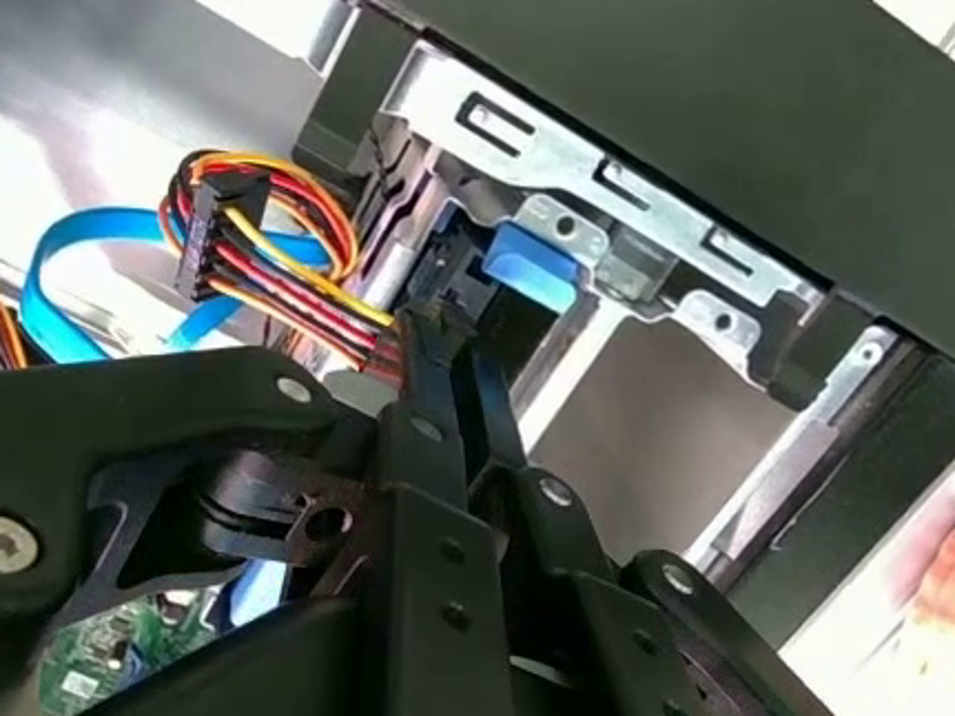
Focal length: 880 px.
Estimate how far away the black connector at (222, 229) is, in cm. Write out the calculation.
True size: about 2.4 cm
Endpoints: (204, 297), (238, 171)
Size in pixels = sqrt((238 - 204)^2 + (297 - 171)^2) = 131 px
Depth = focal length * true size / size in pixels = 880 * 2.4 / 131 = 16.1 cm
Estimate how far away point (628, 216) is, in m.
0.142
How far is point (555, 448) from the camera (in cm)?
30.3
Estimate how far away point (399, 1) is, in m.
0.122
